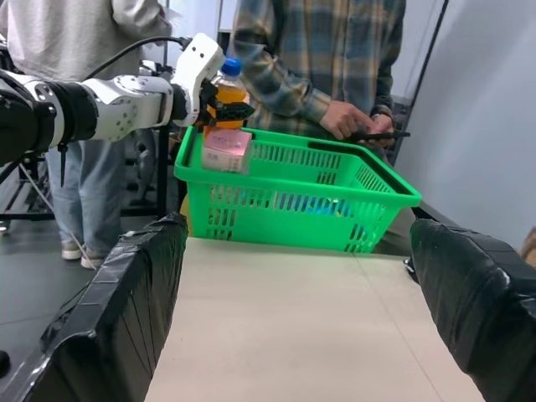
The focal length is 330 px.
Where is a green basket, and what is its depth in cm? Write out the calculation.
Position in the image: (293, 197)
Opposite edges: (183, 179), (420, 202)
Apparent span = √((420 - 183)² + (202 - 179)²) = 238 px
Real span ≈ 38.9 cm
Distance = focal length × real span / apparent span = 330 × 38.9 / 238 = 53.9 cm
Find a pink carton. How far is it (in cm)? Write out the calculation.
Position in the image: (228, 149)
Opposite edges: (202, 146), (249, 152)
Apparent span = √((249 - 202)² + (152 - 146)²) = 47 px
Real span ≈ 7.4 cm
Distance = focal length × real span / apparent span = 330 × 7.4 / 47 = 52.0 cm
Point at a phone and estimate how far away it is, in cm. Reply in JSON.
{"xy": [367, 137], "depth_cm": 84.5}
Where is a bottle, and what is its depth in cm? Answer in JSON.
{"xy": [224, 91], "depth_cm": 48.2}
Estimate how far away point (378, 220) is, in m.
0.571
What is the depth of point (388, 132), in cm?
88.6
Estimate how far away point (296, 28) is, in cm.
83.8
